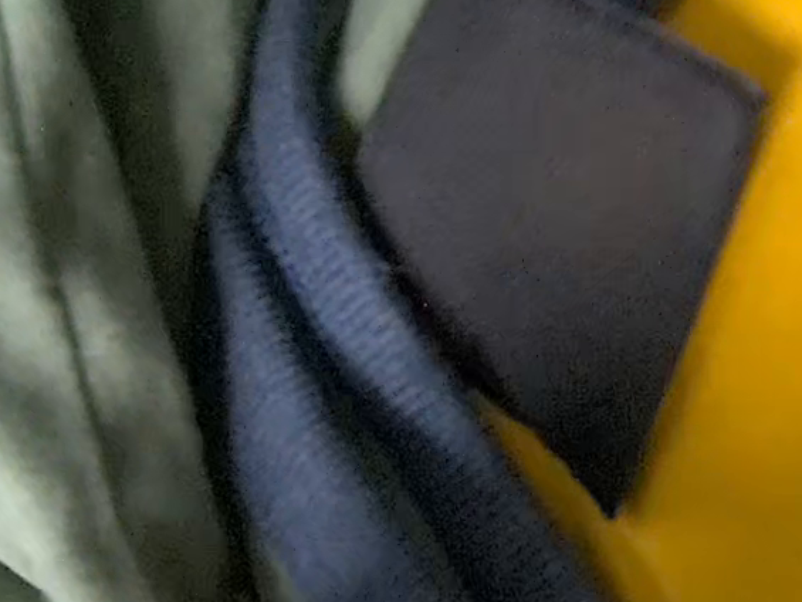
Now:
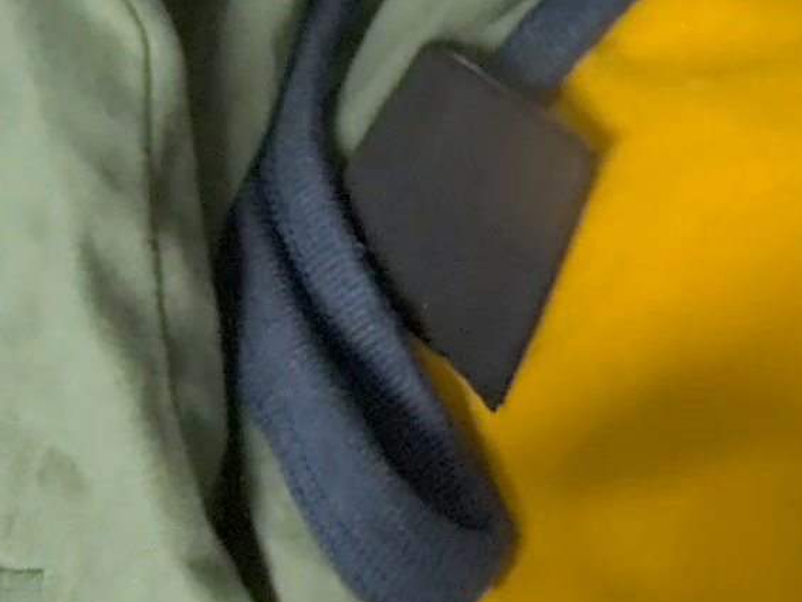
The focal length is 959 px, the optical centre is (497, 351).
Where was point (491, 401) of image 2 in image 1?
[608, 500]
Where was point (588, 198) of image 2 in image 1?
[753, 168]
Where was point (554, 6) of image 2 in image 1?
out of view
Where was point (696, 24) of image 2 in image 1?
out of view
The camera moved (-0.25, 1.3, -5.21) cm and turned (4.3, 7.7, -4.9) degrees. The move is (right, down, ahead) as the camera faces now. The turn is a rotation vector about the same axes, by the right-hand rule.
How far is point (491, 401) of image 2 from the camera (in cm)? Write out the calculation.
Match in image 1: (608, 500)
Lens distortion: small, but non-square pixels can throw off triangulation
Depth ≈ 14.1 cm
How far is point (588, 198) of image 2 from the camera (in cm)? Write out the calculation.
Match in image 1: (753, 168)
Lens distortion: small, but non-square pixels can throw off triangulation
Depth ≈ 13.0 cm
